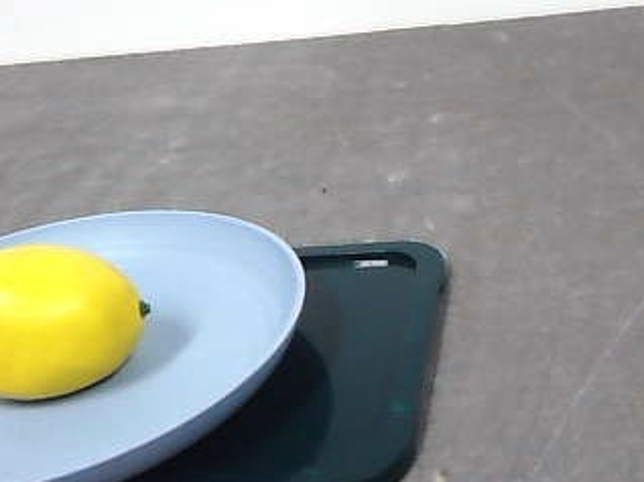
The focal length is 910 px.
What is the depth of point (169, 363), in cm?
36.5
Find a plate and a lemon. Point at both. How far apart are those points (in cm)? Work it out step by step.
Plate: pixel (212, 312), depth ≈ 38.5 cm
Lemon: pixel (31, 322), depth ≈ 32.4 cm
Gap across the image ≈ 5.0 cm
Depth gap = 38.5 − 32.4 = 6.1 cm
Distance = √(gap across the image² + depth gap²) = √(5.0² + 6.1²) = 7.9 cm
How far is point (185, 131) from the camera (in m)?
0.599
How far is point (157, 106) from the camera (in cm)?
64.3
